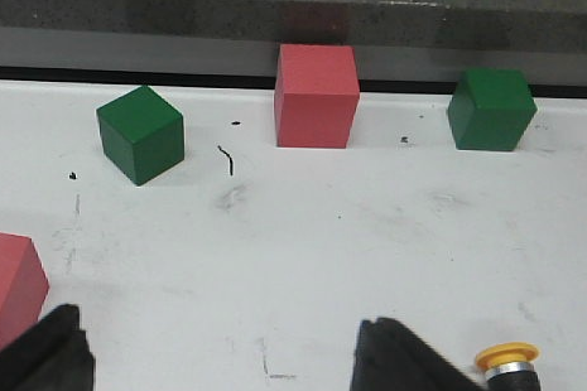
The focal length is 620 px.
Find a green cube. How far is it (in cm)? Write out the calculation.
Position in the image: (139, 124)
Edges: (123, 96), (163, 171)
Apparent span = sqrt((163 - 123)^2 + (171 - 96)^2) = 85 px
True span: about 6.4 cm
Depth = focal length * true span / apparent span = 620 * 6.4 / 85 = 46.7 cm
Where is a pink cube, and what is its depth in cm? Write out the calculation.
Position in the image: (316, 99)
Edges: (316, 46), (316, 146)
Apparent span = 146 - 46 = 100 px
True span: about 8.1 cm
Depth = focal length * true span / apparent span = 620 * 8.1 / 100 = 50.2 cm
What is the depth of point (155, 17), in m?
0.501
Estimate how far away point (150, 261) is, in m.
0.441
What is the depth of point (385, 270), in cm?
44.6
